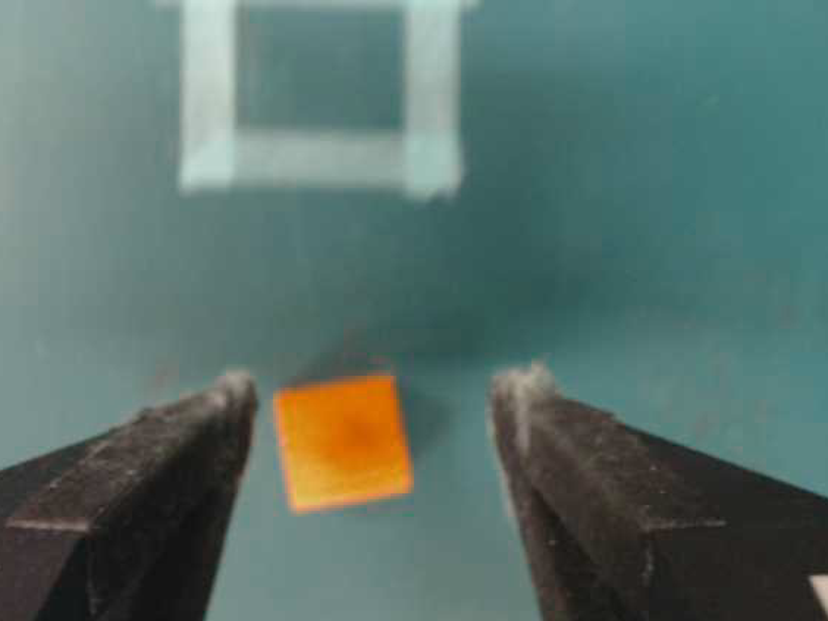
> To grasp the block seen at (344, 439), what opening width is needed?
27 millimetres
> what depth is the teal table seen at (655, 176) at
238 millimetres
